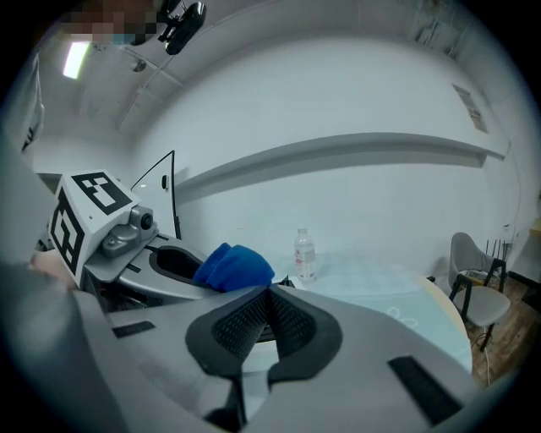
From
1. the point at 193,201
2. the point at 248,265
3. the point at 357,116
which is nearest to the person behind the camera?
the point at 248,265

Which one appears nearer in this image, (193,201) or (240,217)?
(240,217)

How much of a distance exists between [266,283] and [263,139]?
0.883m

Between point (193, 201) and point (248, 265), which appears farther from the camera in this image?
point (193, 201)

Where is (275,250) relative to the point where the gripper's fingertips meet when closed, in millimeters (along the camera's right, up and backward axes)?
(42, -181, -840)

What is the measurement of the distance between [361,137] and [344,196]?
406mm

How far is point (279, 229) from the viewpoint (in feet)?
3.047

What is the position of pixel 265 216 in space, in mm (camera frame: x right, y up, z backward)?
(-42, 21, -957)

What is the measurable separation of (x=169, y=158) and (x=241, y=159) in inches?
25.96

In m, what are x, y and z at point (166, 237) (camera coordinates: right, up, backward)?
(-0.134, -0.022, -0.137)

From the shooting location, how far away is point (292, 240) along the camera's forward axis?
904mm

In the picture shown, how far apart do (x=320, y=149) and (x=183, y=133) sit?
1.310 meters

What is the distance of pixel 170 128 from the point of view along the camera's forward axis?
3.557 ft

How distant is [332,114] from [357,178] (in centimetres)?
44.6

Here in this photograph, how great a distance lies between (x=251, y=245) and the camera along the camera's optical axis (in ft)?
3.289

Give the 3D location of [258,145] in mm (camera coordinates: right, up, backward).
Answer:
(-82, 492, -776)

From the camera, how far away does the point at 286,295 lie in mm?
85

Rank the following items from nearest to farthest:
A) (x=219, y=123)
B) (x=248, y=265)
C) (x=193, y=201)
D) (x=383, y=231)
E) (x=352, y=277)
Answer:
(x=248, y=265)
(x=352, y=277)
(x=383, y=231)
(x=219, y=123)
(x=193, y=201)

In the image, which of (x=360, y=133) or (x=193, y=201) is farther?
(x=193, y=201)

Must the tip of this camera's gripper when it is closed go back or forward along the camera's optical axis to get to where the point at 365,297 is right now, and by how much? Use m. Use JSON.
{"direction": "forward", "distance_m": 0.217}

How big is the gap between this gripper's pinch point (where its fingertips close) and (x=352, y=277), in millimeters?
539

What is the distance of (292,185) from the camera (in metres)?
0.880

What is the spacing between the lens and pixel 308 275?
48.3 cm

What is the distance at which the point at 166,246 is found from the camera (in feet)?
0.399

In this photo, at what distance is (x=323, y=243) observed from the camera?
2.752 ft

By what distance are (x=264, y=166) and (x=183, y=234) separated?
111.1cm

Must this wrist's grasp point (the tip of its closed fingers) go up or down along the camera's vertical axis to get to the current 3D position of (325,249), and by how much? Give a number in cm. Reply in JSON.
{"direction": "down", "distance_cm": 15.1}
